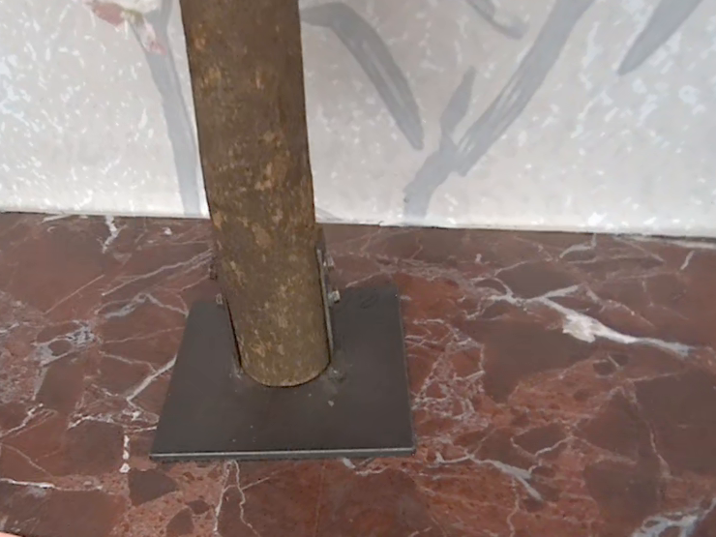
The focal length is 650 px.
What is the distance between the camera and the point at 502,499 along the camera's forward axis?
12.45 inches

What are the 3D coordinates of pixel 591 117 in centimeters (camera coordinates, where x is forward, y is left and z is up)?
(50.2, -15.1, 9.1)

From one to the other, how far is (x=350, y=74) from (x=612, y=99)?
0.177 metres

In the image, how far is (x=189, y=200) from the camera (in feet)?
1.966

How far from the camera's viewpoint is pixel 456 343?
40.8 centimetres

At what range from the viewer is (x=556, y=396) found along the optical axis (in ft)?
1.216

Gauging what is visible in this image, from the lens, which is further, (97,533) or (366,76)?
(366,76)

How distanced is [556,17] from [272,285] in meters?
0.266

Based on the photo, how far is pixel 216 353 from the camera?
15.97 inches

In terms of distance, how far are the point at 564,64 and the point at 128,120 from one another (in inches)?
13.69

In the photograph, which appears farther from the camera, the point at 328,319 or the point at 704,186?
the point at 704,186

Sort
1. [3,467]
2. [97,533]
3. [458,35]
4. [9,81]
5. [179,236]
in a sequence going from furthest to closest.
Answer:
[9,81] > [179,236] > [458,35] > [3,467] > [97,533]

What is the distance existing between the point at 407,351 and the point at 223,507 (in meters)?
0.147

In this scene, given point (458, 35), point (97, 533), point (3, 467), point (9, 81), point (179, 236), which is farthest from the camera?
point (9, 81)

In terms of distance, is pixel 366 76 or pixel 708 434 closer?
pixel 708 434

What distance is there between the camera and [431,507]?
0.313 metres

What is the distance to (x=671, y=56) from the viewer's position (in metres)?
0.475

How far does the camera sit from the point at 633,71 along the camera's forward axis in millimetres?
483

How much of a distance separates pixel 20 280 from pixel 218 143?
0.970 feet

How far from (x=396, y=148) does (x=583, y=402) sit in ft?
0.810

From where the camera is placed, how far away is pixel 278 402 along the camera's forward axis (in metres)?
0.367

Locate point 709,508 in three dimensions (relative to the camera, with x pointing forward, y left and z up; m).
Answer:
(0.312, -0.150, -0.101)

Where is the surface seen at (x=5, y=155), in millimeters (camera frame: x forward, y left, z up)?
(619, 355, 107)
